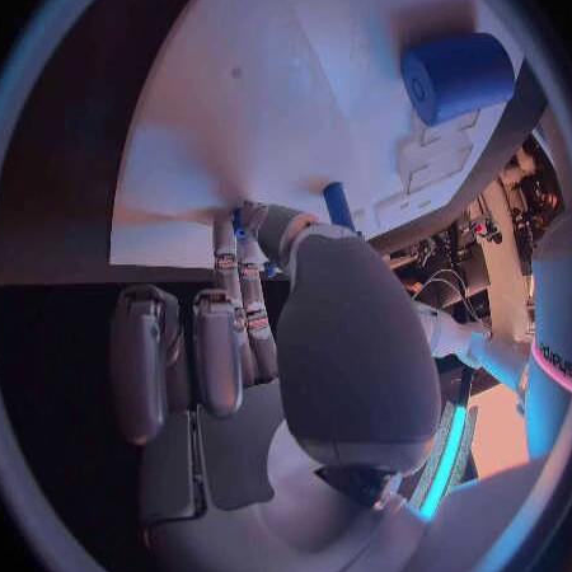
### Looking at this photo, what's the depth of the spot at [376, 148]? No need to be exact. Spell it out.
Four inches.

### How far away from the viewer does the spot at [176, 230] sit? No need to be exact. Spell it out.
Five inches.

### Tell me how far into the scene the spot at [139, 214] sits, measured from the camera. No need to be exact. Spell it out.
Four inches.

